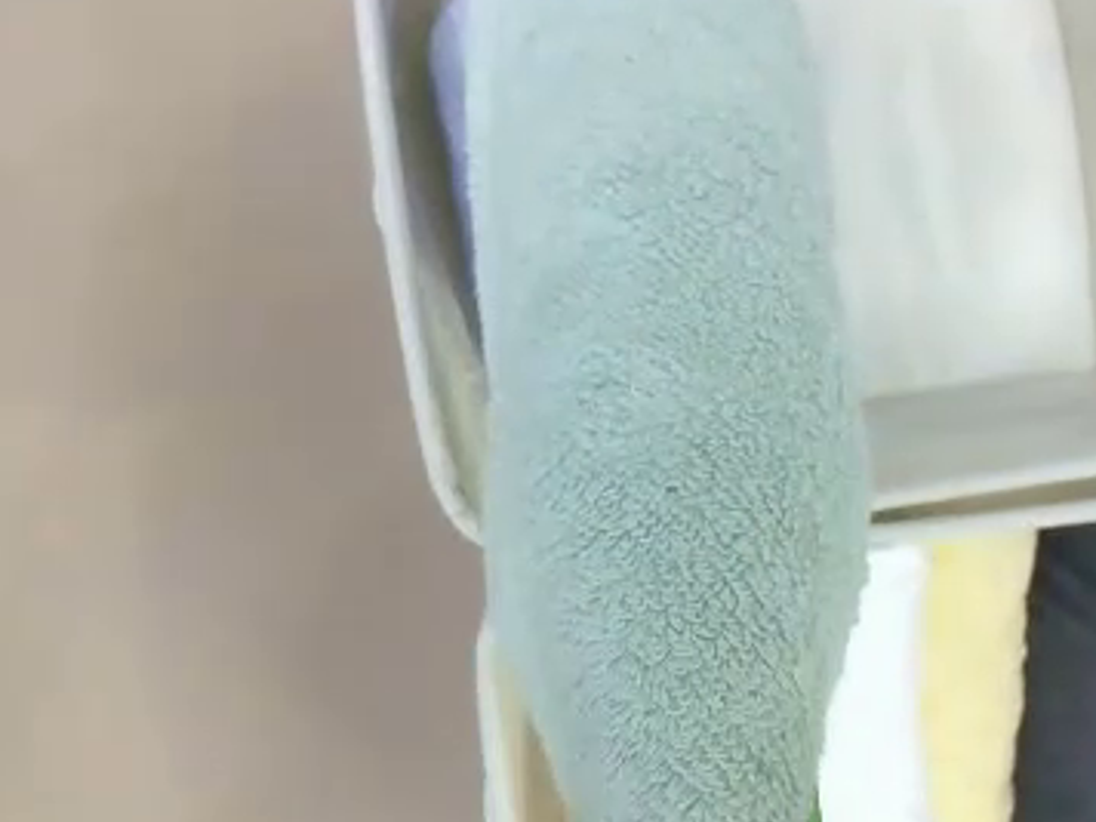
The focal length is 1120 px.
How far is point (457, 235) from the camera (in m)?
0.36
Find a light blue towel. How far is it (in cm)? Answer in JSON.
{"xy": [678, 447], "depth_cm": 12.3}
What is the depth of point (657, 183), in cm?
13.3
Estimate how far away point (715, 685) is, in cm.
11.4
